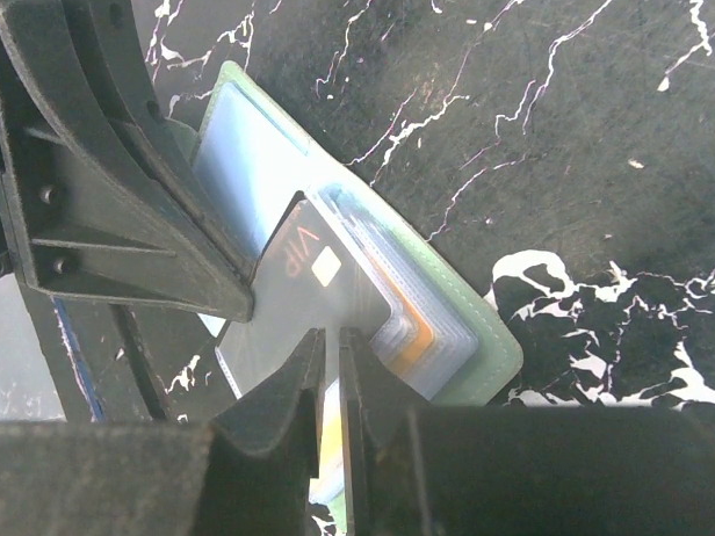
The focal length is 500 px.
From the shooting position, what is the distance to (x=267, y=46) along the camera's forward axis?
19.4 centimetres

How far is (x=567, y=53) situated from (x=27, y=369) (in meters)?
0.478

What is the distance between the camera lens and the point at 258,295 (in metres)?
0.184

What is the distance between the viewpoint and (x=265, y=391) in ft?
0.304

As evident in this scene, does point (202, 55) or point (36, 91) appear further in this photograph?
point (202, 55)

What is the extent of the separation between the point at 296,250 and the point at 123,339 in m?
0.195

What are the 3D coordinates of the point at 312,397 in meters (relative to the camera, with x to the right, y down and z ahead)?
(-0.008, 0.024, 0.093)

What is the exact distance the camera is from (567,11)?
0.126m

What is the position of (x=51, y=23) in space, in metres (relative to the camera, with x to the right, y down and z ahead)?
(-0.088, -0.071, 0.141)

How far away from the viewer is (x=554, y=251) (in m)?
0.134

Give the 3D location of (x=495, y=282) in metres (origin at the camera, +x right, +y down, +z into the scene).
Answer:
(0.039, 0.004, 0.145)

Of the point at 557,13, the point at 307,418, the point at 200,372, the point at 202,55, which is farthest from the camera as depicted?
the point at 200,372

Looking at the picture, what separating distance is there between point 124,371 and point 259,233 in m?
0.181

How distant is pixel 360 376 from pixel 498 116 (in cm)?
8.3

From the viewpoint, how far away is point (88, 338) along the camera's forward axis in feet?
1.114

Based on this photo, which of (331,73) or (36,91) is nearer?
(36,91)

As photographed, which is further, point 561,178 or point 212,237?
point 212,237

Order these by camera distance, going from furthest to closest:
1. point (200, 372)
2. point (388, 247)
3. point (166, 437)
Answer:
point (200, 372) → point (388, 247) → point (166, 437)

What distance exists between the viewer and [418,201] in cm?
15.8

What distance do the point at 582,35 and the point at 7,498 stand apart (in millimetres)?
140

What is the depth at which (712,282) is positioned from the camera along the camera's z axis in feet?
0.369

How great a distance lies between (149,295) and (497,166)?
0.132 m

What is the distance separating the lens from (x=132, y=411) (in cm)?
30.9
